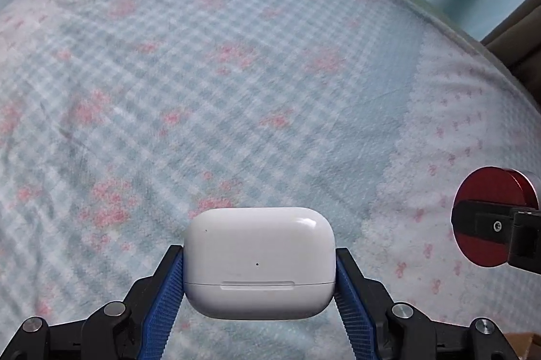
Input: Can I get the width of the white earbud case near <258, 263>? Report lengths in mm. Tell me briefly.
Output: The white earbud case near <258, 263> is roughly 56 millimeters across.
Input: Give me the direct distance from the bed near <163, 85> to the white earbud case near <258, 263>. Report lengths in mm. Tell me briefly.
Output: From the bed near <163, 85> to the white earbud case near <258, 263> it is 250 millimeters.
